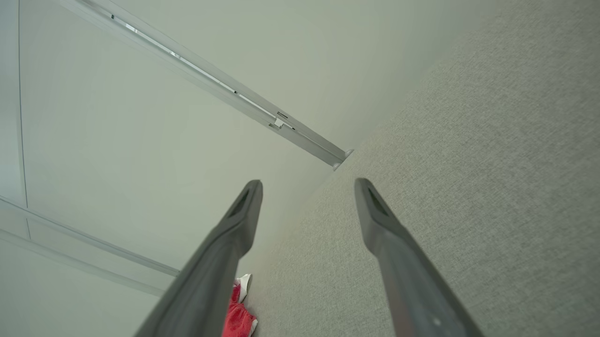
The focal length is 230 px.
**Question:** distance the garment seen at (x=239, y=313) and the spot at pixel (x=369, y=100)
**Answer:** 24.4 inches

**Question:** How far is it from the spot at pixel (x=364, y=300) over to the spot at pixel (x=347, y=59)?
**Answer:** 22.8 inches

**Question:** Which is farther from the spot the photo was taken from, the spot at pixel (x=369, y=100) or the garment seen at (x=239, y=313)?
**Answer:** The spot at pixel (x=369, y=100)

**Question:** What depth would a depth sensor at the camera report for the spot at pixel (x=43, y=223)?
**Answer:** 40.5 inches

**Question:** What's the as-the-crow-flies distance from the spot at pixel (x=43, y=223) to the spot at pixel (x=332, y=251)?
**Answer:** 56.7 inches

